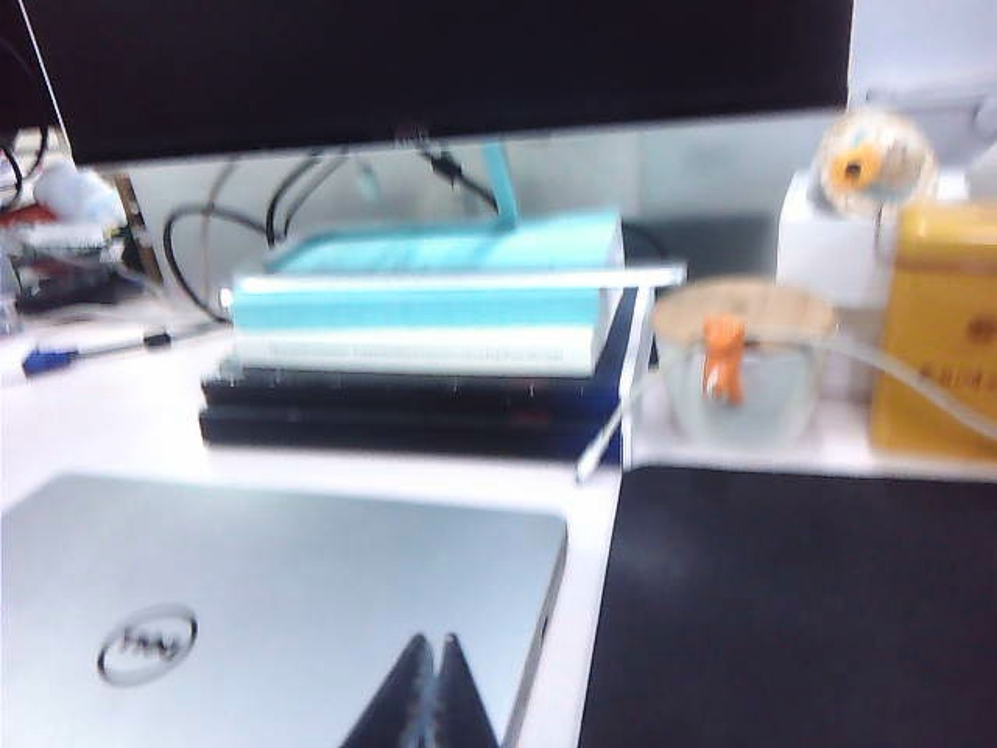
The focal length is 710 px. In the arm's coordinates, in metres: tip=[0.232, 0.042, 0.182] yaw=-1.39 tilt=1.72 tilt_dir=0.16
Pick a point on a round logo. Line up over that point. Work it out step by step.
Round logo: at (150, 642)
Where the gripper would land: below the image
Offset right in the image ≈ -0.162 m
Offset up in the image ≈ 0.161 m
Image right, in the arm's axes = (cos(yaw), sin(yaw)) = (cos(-1.39), sin(-1.39)) = (0.180, -0.984)
Image up, in the arm's axes = (-sin(yaw), cos(yaw)) = (0.984, 0.180)
Move = offset right · image right + offset up · image up = -0.162 · (0.180, -0.984) + 0.161 · (0.984, 0.180) = (0.129, 0.188) m
Target = tip + move = (0.232, 0.042) + (0.129, 0.188) = (0.361, 0.230) m
Distance to move = √(0.129² + 0.188²) = 0.228 m
Lined up to begin with (within 0.02 m)? 0.228 ≥ 0.02, so no
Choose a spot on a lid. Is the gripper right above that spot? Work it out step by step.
Lid: at (770, 307)
Where the gripper would land: below the image
Offset right in the image ≈ 0.151 m
Offset up in the image ≈ 0.327 m
Image right, in the arm's axes = (cos(yaw), sin(yaw)) = (cos(-1.39), sin(-1.39)) = (0.180, -0.984)
Image up, in the arm's axes = (-sin(yaw), cos(yaw)) = (0.984, 0.180)
Move = offset right · image right + offset up · image up = 0.151 · (0.180, -0.984) + 0.327 · (0.984, 0.180) = (0.349, -0.090) m
Target = tip + move = (0.232, 0.042) + (0.349, -0.090) = (0.581, -0.048) m
Distance to move = √(0.349² + (-0.090)²) = 0.360 m
Lined up (within 0.02 m)? 0.360 ≥ 0.02, so no
